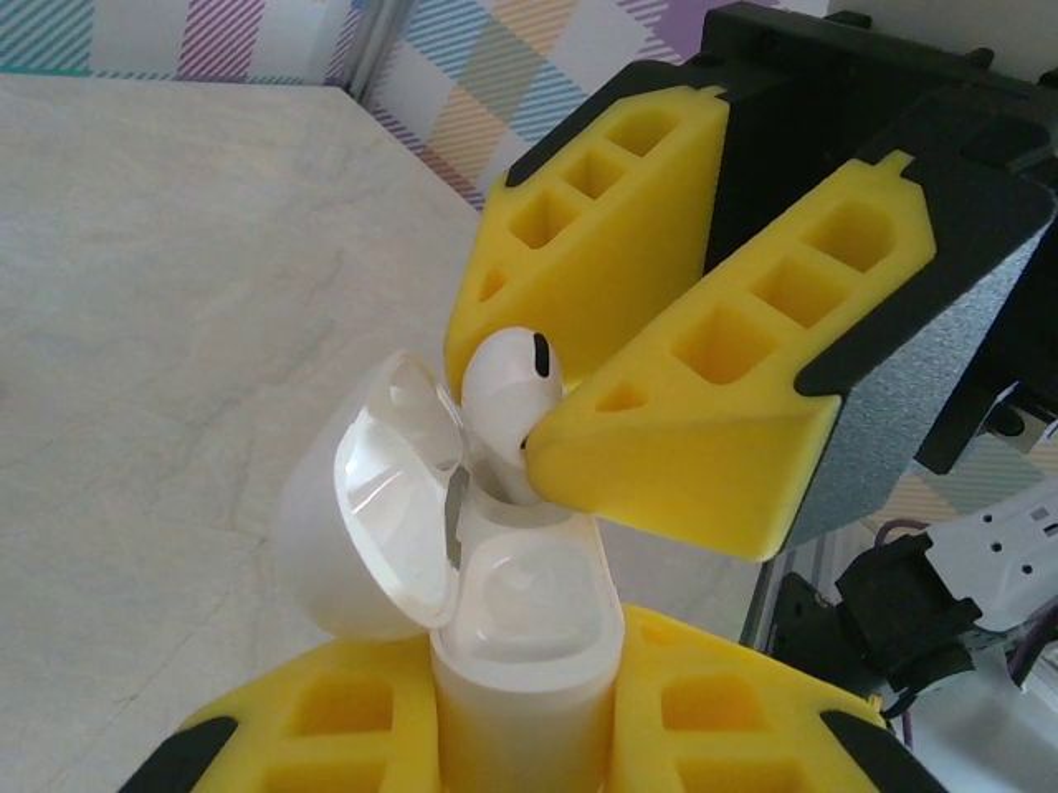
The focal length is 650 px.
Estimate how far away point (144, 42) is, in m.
0.589
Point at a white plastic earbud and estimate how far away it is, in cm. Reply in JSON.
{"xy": [513, 380], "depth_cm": 9.2}
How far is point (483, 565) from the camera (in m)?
0.076
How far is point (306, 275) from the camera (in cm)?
52.1
